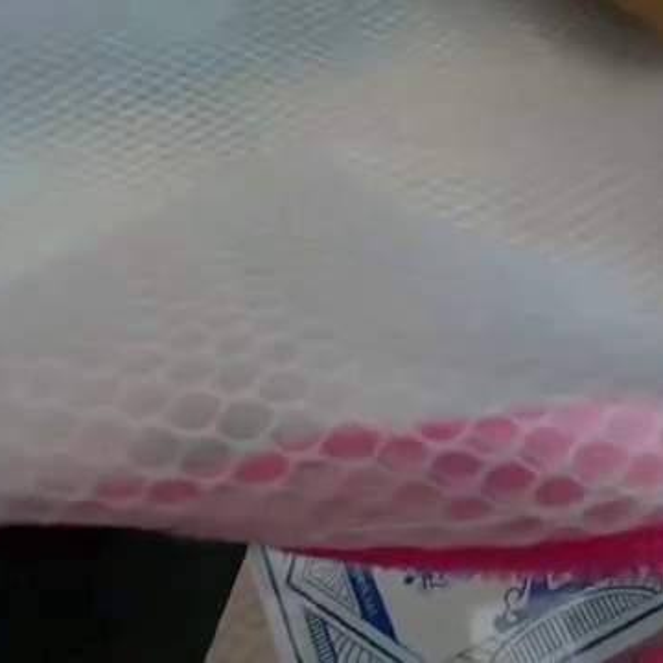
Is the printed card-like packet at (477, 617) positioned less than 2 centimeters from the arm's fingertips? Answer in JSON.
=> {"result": false}
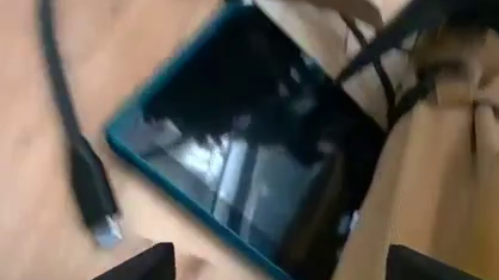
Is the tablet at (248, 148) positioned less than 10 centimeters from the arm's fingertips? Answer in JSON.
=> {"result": true}
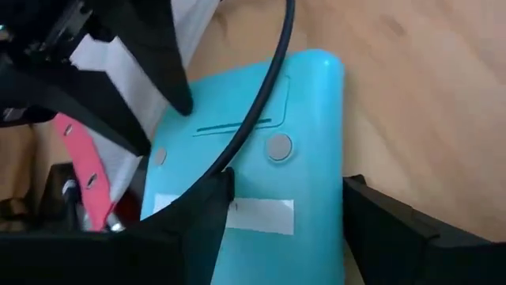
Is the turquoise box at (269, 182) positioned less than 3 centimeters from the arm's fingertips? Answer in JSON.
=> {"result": true}
